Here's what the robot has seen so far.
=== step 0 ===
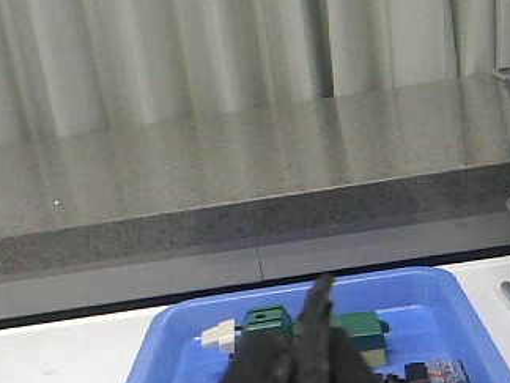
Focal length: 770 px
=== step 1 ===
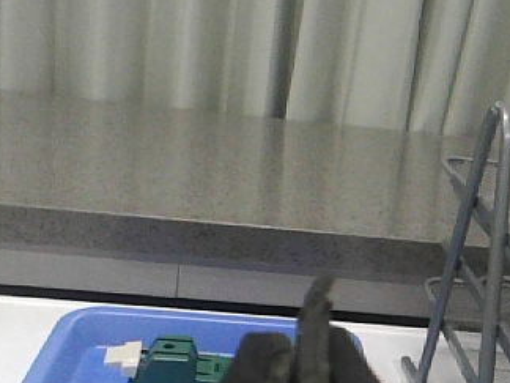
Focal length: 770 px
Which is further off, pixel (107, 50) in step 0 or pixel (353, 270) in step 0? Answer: Pixel (107, 50) in step 0.
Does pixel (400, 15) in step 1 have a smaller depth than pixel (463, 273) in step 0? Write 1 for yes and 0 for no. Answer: 0
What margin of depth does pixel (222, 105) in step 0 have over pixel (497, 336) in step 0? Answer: 0.71 m.
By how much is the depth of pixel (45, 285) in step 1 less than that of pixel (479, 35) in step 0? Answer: 0.47 m.
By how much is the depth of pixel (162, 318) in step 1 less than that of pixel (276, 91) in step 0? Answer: 0.64 m.
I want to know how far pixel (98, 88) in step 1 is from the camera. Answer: 1.30 m.
